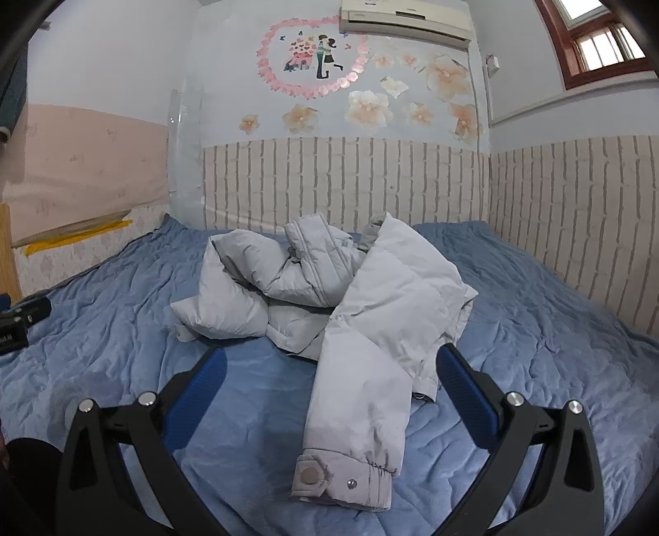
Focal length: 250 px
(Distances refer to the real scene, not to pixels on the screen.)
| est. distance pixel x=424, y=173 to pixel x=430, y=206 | 0.20 metres. |
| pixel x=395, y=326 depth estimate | 0.33 metres. |
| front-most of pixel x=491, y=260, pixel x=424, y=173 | Pixel x=491, y=260. |
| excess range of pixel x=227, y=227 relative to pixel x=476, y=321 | 1.03 metres. |
